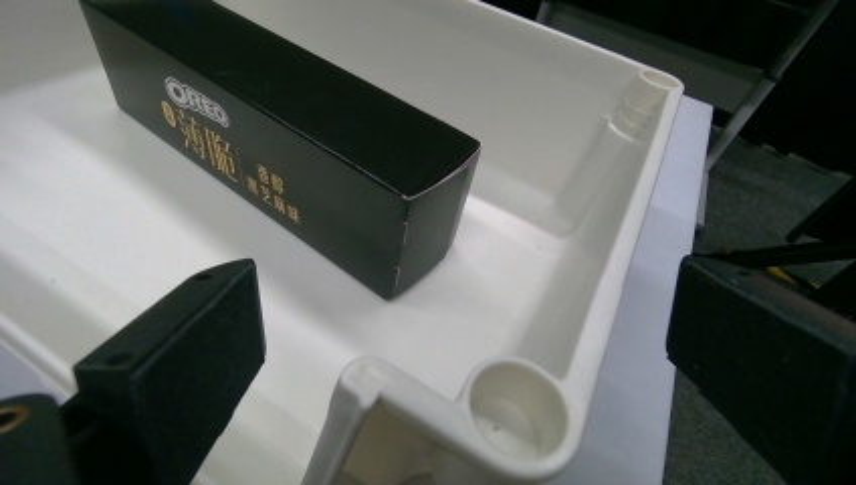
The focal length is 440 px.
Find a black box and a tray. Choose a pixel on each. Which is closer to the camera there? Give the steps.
Black box: pixel (348, 166), depth ~ 14.5 cm
Tray: pixel (120, 221), depth ~ 18.1 cm
Compare the depths: 14.5 < 18.1
Answer: black box
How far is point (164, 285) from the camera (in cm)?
16.4
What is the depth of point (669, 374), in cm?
18.1
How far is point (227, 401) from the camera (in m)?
0.078
